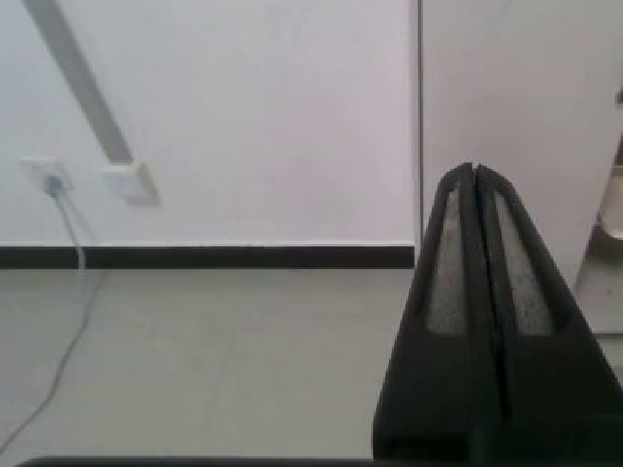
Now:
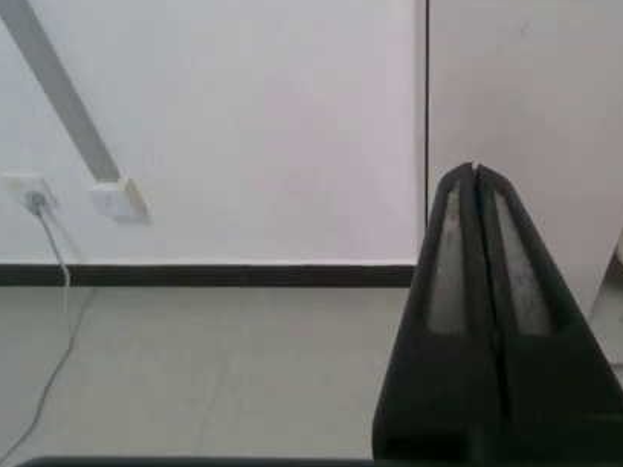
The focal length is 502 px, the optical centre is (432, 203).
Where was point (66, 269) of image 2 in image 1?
[81, 250]
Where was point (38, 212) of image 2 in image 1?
[55, 195]
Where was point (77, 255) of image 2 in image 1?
[90, 237]
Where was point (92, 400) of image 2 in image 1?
[106, 373]
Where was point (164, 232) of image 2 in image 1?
[173, 214]
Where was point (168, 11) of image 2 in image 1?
[181, 0]
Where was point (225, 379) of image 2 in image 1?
[232, 352]
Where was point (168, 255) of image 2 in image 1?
[177, 237]
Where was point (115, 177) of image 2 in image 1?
[128, 160]
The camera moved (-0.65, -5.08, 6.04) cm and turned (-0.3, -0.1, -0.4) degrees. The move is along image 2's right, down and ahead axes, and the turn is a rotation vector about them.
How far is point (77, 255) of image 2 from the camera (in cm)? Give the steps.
Match in image 1: (90, 237)
Lens distortion: small
Without the rotation = (90, 237) rotated by (0.3, 0.1, 0.4) degrees = (91, 232)
Shift in y = 232 - 255 = -23 px
Pixels from centre = 232 - 203 = 29 px
Depth = (focal length * move down - pixels from centre * move ahead) / shift = (502 * (-5.08) - 29 * 6.04) / (-23) = (-2550.16 - 175.16) / (-23) = -2725.32 / (-23) = 118.5 cm
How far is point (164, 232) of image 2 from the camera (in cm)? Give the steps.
Match in image 1: (173, 214)
Lens distortion: small
Without the rotation = (173, 214) rotated by (0.3, 0.1, 0.4) degrees = (174, 210)
Shift in y = 210 - 232 = -22 px
Pixels from centre = 210 - 203 = 7 px
Depth = (focal length * move down - pixels from centre * move ahead) / shift = (502 * (-5.08) - 7 * 6.04) / (-22) = (-2550.16 - 42.28) / (-22) = -2592.44 / (-22) = 117.8 cm
